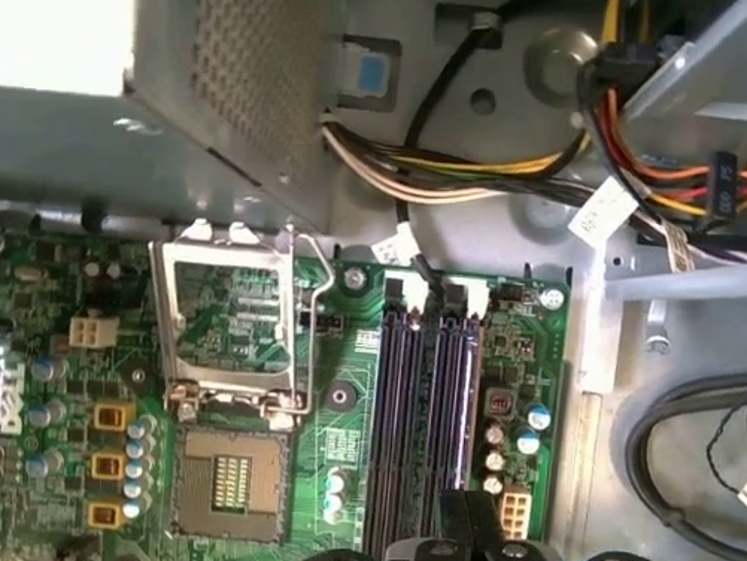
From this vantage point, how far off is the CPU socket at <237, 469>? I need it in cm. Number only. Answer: 21.9
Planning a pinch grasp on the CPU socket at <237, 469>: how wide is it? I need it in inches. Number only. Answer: 1.6
